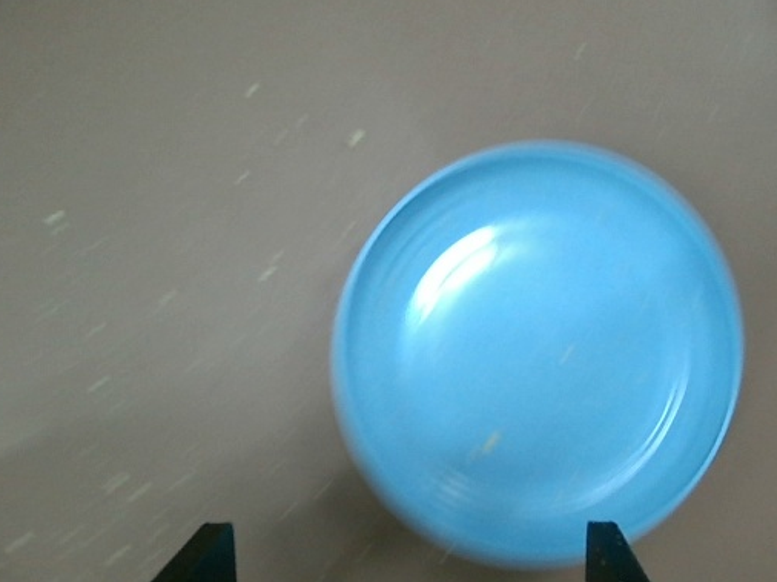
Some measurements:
The physical width of the blue plate at (x=538, y=350) comes out to 21 cm.
The camera sees the blue plate at (x=538, y=350) at a depth of 30 cm.
